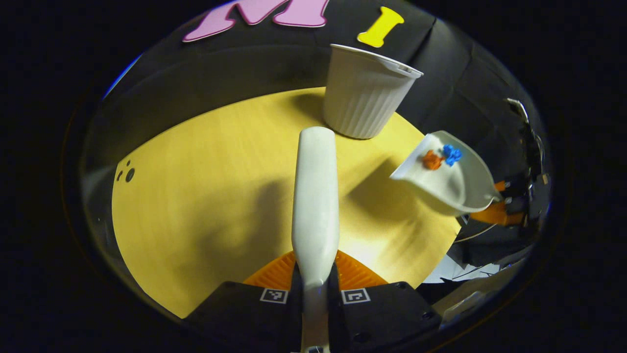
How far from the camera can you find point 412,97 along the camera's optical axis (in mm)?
461

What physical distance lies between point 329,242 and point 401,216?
9.65 inches

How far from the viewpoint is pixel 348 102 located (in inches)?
11.12

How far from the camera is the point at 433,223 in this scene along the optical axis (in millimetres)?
274

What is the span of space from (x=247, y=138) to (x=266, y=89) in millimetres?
237

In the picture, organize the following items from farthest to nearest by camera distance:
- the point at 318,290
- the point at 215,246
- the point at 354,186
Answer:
1. the point at 354,186
2. the point at 215,246
3. the point at 318,290

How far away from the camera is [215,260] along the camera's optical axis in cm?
18.9

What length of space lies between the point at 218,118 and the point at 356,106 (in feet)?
1.20

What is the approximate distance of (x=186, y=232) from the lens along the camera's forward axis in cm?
20.0

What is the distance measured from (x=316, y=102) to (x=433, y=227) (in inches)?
20.03

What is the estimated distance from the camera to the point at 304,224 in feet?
0.35

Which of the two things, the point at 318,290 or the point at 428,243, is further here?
the point at 428,243

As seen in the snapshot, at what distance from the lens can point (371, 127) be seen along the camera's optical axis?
327mm

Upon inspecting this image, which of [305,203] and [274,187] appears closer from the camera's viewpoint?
[305,203]

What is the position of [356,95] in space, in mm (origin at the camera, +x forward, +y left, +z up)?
(256, -85, 188)

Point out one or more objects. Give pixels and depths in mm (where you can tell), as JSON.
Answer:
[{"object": "raised dustpan", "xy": [453, 179]}, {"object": "bin", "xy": [365, 93], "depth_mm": 244}, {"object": "wooden table", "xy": [205, 186], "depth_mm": 251}, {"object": "white broom", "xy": [316, 196], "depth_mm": 116}]

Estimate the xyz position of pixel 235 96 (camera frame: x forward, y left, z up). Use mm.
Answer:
(365, 234, 287)

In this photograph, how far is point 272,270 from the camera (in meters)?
0.10
